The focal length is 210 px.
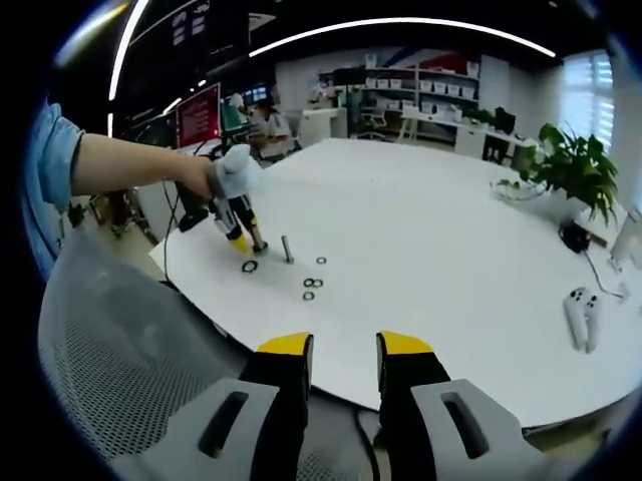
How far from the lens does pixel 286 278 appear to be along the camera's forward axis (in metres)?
0.373

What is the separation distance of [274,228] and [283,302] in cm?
22.0

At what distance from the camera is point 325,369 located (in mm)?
239

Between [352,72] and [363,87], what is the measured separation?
1.721m

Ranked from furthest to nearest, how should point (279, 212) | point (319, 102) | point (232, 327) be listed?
point (319, 102) > point (279, 212) > point (232, 327)

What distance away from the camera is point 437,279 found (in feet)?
1.128

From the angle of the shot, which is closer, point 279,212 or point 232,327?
point 232,327

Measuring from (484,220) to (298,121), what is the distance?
2658mm

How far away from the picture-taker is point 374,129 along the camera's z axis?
4446mm

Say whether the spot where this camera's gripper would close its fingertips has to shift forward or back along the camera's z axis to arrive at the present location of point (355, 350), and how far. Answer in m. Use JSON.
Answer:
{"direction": "forward", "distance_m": 0.132}

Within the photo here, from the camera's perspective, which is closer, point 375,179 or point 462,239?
point 462,239

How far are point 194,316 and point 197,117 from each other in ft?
2.669

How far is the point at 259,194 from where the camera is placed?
66.3 cm

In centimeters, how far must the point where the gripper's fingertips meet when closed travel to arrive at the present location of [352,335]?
17.1

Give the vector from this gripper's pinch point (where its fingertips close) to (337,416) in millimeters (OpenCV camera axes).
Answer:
(-10, 155, 60)

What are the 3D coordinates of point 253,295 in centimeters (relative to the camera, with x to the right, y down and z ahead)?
(-14.6, 9.7, 34.3)

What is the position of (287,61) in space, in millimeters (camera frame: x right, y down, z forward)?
(-1403, -5100, 4328)

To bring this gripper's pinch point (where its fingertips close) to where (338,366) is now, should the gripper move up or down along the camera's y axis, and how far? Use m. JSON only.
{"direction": "down", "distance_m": 0.110}

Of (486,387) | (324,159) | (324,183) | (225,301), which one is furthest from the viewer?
(324,159)

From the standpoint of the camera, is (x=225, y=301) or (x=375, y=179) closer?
(x=225, y=301)

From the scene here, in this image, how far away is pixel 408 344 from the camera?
0.300 feet

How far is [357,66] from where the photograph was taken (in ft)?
13.555

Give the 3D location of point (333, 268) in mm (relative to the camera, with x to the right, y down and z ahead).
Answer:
(-5, 51, 385)

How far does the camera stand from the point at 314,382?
22.5cm

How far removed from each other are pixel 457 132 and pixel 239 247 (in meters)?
3.027

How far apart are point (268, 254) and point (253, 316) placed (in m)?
0.150

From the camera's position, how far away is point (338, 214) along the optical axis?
52.5cm
